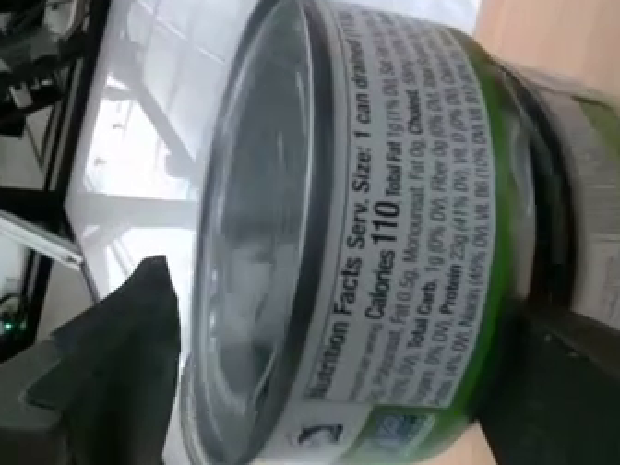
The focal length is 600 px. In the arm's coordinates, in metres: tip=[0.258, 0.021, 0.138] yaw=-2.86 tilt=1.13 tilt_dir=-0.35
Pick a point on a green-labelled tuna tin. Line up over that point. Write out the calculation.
Green-labelled tuna tin: pixel (368, 231)
Going straight down, the gripper lands at: (320, 287)
Error right in the image ≈ 0.028 m
Error up in the image ≈ 0.006 m
Image right, in the arm's axes = (cos(yaw), sin(yaw)) = (cos(-2.86), sin(-2.86)) = (-0.961, -0.278)
Image up, in the arm's axes = (-sin(yaw), cos(yaw)) = (0.278, -0.961)
Move = error right · image right + error up · image up = 0.028 · (-0.961, -0.278) + 0.006 · (0.278, -0.961) = (-0.025, -0.014) m
Goal = tip + move = (0.258, 0.021) + (-0.025, -0.014) = (0.233, 0.007) m
Distance to move = √((-0.025)² + (-0.014)²) = 0.029 m
Lined up before moving (within 0.02 m)? 0.029 ≥ 0.02, so no
